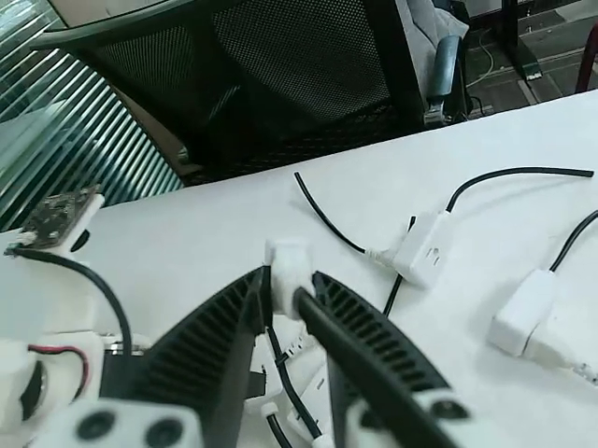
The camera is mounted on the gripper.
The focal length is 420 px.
Prompt: Need the white plug at pixel x=528, y=307's length. Answer in centimeters. Use a full sentence.
Response: The physical length of the white plug at pixel x=528, y=307 comes to roughly 5.7 cm.

Prompt: Could you estimate how far the white plug at pixel x=528, y=307 is from the camera in centimeters? Use a full sentence.
Response: Along the camera's viewing axis, the white plug at pixel x=528, y=307 is 25.0 cm out.

